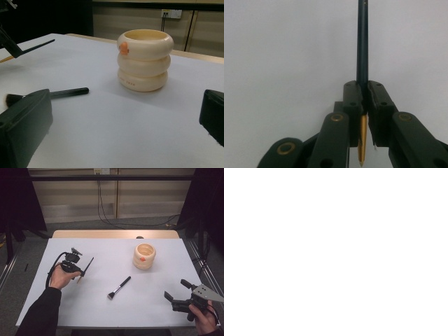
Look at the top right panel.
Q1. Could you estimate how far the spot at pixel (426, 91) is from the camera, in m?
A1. 0.155 m

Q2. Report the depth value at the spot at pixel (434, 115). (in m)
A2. 0.153 m

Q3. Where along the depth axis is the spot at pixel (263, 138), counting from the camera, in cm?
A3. 13.3 cm

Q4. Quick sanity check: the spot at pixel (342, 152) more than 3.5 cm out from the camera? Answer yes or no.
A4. yes

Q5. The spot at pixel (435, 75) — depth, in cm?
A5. 15.9 cm

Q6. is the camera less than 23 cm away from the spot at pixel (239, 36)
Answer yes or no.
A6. yes

